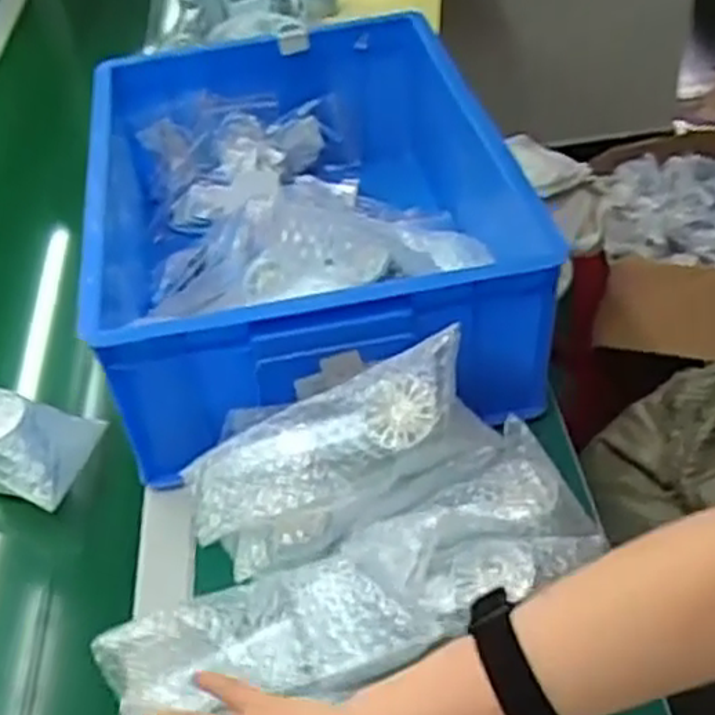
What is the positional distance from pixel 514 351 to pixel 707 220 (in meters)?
0.970

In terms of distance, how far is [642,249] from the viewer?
1.472m

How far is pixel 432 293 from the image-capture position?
625 millimetres

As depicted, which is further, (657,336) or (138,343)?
(657,336)

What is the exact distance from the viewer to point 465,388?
2.346 feet

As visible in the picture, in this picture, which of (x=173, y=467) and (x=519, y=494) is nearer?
(x=519, y=494)

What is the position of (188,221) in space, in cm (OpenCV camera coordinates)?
(-18.3, -14.7, 98.6)

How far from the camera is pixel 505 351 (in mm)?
692

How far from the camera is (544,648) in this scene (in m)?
0.417

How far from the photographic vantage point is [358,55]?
0.956 metres

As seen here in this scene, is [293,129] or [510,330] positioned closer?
[510,330]

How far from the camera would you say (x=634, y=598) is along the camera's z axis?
1.320 ft

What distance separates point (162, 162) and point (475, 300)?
0.491 metres

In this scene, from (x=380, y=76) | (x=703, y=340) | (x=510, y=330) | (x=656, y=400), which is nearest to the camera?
(x=510, y=330)

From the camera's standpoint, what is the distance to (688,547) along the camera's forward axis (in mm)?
392

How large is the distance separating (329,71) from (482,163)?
0.199 meters

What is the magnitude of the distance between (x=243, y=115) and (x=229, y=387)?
426mm

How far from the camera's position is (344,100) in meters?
0.991

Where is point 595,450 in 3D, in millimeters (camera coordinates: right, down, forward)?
(298, 117, 1154)

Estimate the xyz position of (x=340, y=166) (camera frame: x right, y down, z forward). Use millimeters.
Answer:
(-20, -215, 1034)

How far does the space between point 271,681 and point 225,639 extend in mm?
39

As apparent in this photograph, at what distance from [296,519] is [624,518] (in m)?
0.557

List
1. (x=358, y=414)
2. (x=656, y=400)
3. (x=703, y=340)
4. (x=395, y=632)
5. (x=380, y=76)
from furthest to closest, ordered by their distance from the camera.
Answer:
1. (x=703, y=340)
2. (x=656, y=400)
3. (x=380, y=76)
4. (x=358, y=414)
5. (x=395, y=632)
